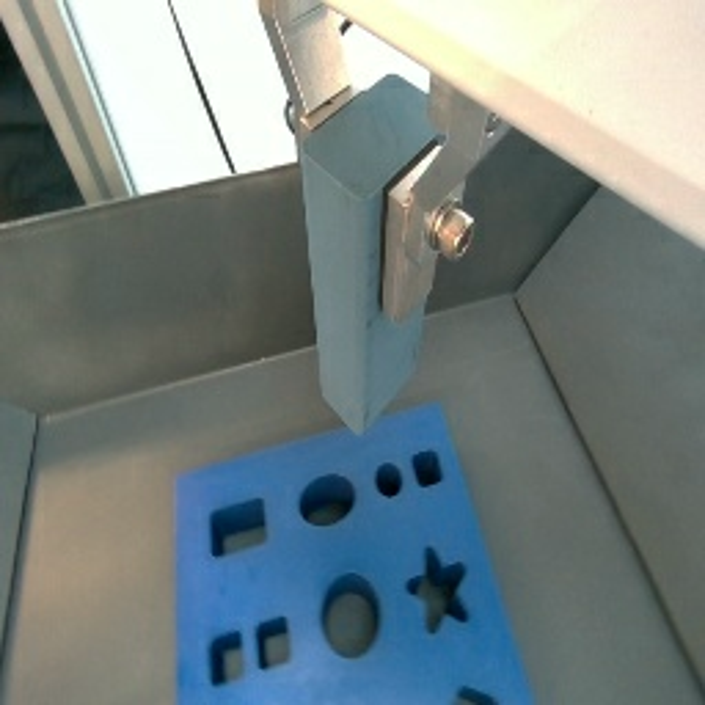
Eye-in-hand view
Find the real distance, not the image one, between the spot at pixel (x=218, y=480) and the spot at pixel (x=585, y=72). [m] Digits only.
0.332
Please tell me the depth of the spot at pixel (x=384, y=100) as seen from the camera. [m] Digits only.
0.127
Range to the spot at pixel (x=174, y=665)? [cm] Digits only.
33.1
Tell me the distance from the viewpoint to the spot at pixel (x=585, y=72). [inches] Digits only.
2.5
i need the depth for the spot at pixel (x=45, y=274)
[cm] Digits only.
35.8
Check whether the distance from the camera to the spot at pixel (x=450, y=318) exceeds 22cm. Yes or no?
yes
